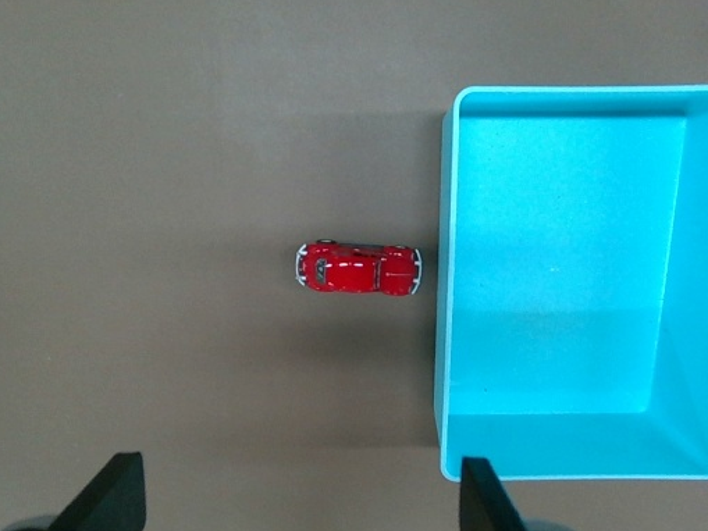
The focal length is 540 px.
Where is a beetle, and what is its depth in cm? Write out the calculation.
Pixel: (359, 267)
Edges: (295, 265), (420, 271)
Size in the image = sqrt((420 - 295)^2 + (271 - 265)^2) = 125 px
Actual size ≈ 11.4 cm
Depth = focal length * actual size / size in the image = 540 * 11.4 / 125 = 49.2 cm
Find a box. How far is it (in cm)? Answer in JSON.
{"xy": [443, 288], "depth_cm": 47.1}
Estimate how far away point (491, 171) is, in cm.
49.3
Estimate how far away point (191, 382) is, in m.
0.541
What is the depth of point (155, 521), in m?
0.577
